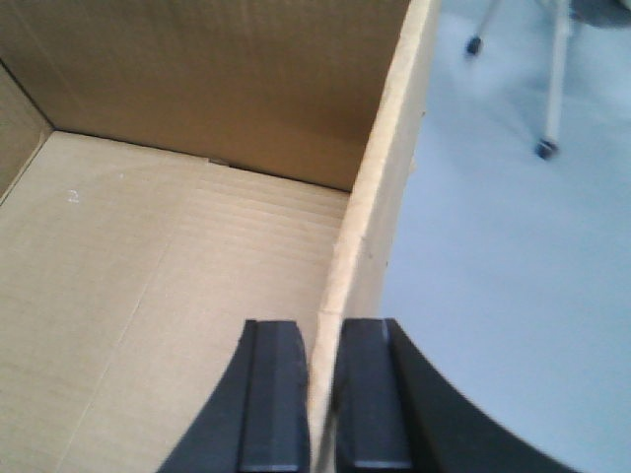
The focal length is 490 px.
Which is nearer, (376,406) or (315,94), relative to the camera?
(376,406)

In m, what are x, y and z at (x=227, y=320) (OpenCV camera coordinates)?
(-0.055, 0.063, 0.309)

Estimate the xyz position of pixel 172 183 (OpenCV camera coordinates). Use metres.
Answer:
(-0.104, -0.027, 0.357)

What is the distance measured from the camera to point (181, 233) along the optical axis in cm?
33.6

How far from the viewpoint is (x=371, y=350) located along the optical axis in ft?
0.324

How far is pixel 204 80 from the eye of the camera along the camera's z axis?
29.1 centimetres

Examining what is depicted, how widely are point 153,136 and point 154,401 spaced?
0.185 meters

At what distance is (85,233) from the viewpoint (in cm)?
35.0

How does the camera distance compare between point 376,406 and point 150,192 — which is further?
point 150,192

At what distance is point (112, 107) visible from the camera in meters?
0.357

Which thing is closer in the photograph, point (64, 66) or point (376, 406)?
point (376, 406)

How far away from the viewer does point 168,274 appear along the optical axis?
320mm

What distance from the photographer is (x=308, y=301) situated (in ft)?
1.075

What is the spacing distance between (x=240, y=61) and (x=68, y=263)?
187 millimetres

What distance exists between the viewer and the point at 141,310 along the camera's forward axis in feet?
1.020

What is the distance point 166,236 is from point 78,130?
12.9cm

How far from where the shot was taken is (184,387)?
0.290 m

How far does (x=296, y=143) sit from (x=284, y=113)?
2.5cm

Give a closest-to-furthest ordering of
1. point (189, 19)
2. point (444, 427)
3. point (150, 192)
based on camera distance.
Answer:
point (444, 427) < point (189, 19) < point (150, 192)

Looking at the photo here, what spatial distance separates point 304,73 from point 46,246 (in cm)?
22.6

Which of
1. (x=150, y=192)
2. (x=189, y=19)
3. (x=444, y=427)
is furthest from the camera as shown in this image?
(x=150, y=192)

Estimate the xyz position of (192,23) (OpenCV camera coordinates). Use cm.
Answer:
(-6.6, -10.8, 26.6)

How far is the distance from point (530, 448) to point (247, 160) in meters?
0.296
